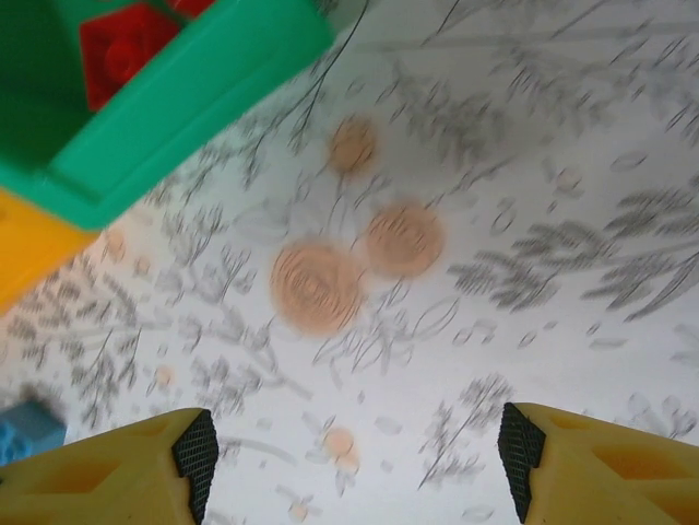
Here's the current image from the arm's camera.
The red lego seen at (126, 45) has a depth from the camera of 0.155 m.
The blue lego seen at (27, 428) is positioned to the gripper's left.
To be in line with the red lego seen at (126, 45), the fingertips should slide 0.084 m left.
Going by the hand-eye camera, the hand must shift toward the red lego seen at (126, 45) up.
